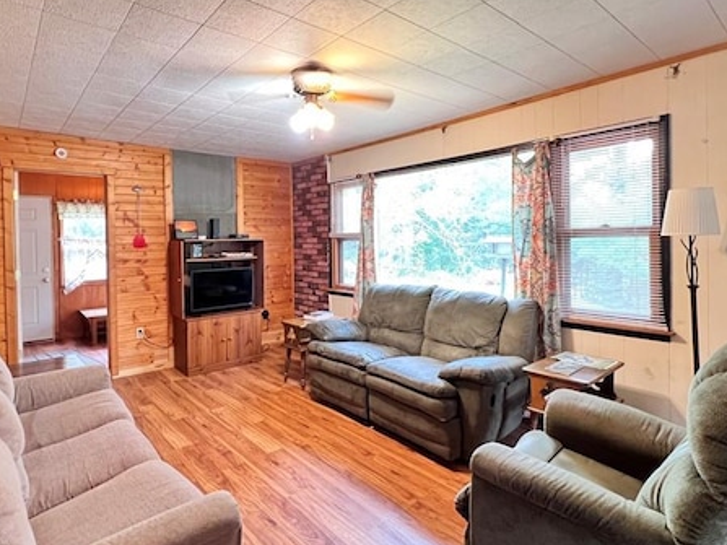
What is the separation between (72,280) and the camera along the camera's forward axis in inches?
236

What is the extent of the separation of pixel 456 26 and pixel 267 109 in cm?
169

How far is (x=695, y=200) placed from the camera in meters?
2.40

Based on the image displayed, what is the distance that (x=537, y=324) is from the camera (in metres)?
3.21

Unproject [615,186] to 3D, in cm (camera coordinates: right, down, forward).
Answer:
(168, -60, 308)

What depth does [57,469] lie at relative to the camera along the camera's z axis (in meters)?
1.74

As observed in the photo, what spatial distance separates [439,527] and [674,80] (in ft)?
9.45

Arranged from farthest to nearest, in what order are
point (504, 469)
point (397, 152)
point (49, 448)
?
point (397, 152) > point (49, 448) > point (504, 469)

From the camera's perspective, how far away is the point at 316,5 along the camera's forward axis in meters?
1.89

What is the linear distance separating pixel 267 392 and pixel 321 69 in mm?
2809

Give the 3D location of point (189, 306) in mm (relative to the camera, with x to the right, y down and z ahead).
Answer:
(-1873, 352, 4514)

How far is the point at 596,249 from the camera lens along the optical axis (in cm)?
320

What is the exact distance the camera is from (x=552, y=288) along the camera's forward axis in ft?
10.8

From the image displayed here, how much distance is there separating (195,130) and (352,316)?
2.54 metres

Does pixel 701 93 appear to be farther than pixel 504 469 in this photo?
Yes

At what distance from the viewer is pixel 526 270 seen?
3437 millimetres

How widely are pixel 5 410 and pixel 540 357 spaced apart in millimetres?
3153

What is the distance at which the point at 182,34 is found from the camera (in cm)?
207

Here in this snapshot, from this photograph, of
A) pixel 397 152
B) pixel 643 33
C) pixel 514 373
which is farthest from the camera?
pixel 397 152

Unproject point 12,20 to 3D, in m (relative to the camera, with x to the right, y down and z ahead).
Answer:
(-1.65, -1.18, 1.82)

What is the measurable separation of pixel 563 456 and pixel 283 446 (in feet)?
5.69

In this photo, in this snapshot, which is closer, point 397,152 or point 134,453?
point 134,453

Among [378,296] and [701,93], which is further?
[378,296]
